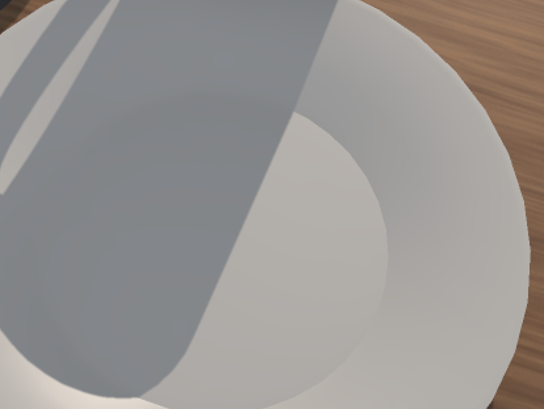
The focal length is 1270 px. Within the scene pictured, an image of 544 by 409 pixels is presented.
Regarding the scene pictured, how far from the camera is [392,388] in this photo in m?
0.40

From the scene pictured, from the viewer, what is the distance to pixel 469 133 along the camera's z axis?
1.425 feet

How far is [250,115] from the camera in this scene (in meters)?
0.45

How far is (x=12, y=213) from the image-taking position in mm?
418

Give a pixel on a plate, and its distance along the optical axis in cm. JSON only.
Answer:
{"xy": [212, 255], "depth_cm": 42.2}

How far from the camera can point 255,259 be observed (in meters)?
0.42

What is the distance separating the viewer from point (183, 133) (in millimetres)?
440

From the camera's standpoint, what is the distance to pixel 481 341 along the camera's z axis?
403 mm

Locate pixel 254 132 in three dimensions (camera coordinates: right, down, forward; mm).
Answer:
(-6, -25, 443)

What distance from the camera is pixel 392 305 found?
1.370 ft

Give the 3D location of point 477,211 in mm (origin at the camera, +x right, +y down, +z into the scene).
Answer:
(68, 2, 425)
